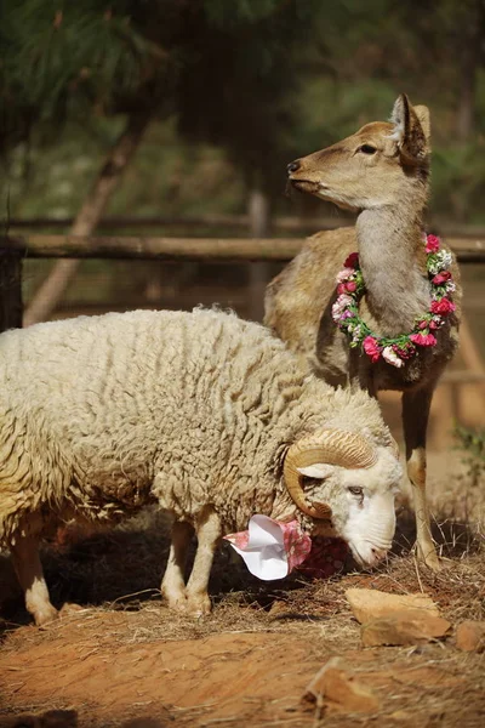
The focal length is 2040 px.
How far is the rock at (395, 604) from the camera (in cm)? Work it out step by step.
Opposite edges: (348, 605), (436, 606)
Real span ~ 36.2 cm
Span in pixels = sqrt((436 - 348)**2 + (606 - 605)**2) = 88 px
Depth = focal length * real span / span in pixels = 2040 * 36.2 / 88 = 839.2 cm
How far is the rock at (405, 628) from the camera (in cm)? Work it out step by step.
Opposite edges: (360, 631), (450, 626)
Real span ~ 33.4 cm
Span in pixels = sqrt((450 - 360)**2 + (631 - 626)**2) = 90 px
Depth = focal length * real span / span in pixels = 2040 * 33.4 / 90 = 757.1 cm
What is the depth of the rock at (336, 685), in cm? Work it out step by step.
Opposite edges: (325, 664), (373, 712)
Real span ~ 22.0 cm
Span in pixels = sqrt((373 - 325)**2 + (712 - 664)**2) = 68 px
Depth = focal length * real span / span in pixels = 2040 * 22.0 / 68 = 660.0 cm
